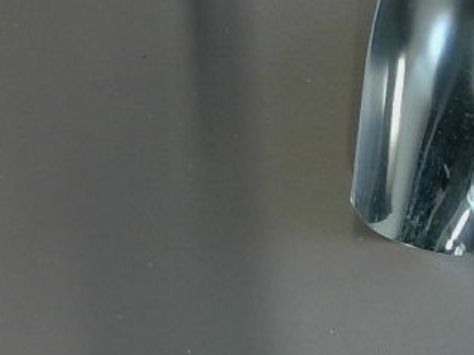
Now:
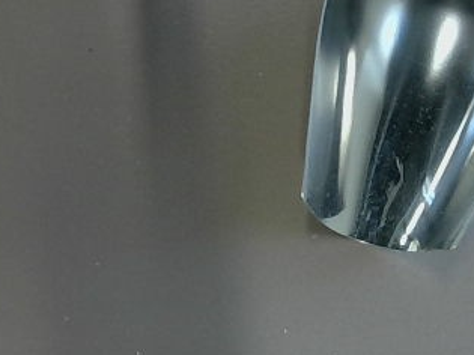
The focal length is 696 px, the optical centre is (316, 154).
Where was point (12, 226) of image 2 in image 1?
[68, 227]
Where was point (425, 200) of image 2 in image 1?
[470, 206]
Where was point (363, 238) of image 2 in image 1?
[409, 241]
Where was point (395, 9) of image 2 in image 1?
[442, 18]
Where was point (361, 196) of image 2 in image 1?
[408, 200]
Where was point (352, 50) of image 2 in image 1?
[402, 57]
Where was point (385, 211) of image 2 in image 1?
[431, 215]
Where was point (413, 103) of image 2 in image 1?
[458, 109]
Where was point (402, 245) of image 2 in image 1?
[448, 250]
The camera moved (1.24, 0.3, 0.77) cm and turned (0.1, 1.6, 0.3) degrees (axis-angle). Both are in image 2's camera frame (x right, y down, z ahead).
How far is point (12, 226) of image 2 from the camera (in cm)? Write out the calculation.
In image 1: (68, 227)
Lens distortion: small
Without the rotation = (68, 227) rotated by (-0.1, -1.6, -0.3) degrees = (46, 230)
Disparity in x = 46 - 12 = 34 px
Pixels from centre = 46 - 316 = -270 px
Depth = (focal length * move right - pixels from centre * move ahead) / disparity = (696 * 1.24 - (-270) * 0.77) / 34 = (863.04 - (-207.9)) / 34 = 1070.94 / 34 = 31.5 cm
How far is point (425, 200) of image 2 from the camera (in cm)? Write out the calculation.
In image 1: (470, 206)
Lens distortion: small
Without the rotation = (470, 206) rotated by (-0.1, -1.6, -0.3) degrees = (450, 206)
Disparity in x = 450 - 425 = 25 px
Pixels from centre = 450 - 316 = 134 px
Depth = (focal length * move right - pixels from centre * move ahead) / disparity = (696 * 1.24 - 134 * 0.77) / 25 = (863.04 - 103.18) / 25 = 759.86 / 25 = 30.4 cm
